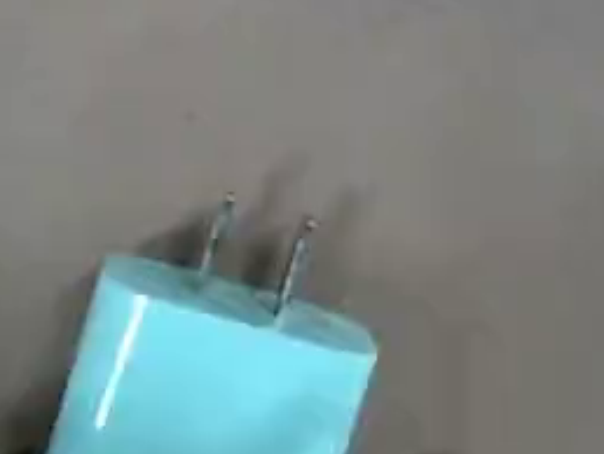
### Give the pixel coordinates of any prongs. Not visible? Then just say skip.
(291, 267)

### is point (139, 230) behind point (122, 380) depth-wise
True or false?
True.

### Can you see a charger? True or false?
True.

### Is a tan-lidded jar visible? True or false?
False.

### Give the depth of point (66, 321) relative to the camera. I need it in cm.
15.3 cm.

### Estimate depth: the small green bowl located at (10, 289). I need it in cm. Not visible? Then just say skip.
skip

